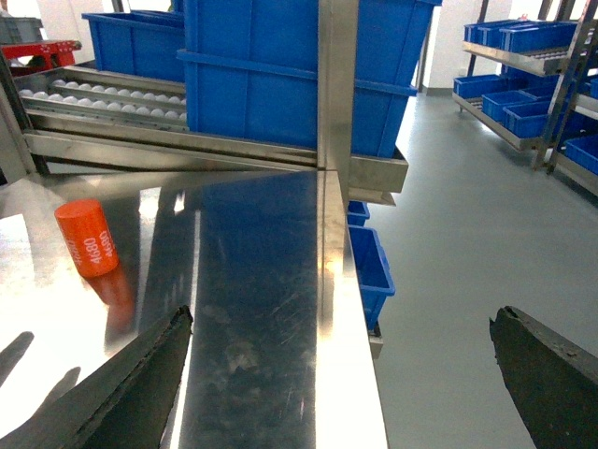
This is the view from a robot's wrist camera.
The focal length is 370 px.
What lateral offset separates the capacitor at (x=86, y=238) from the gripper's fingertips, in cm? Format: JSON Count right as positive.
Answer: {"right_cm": -26.1}
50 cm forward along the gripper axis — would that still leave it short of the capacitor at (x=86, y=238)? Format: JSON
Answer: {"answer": false}
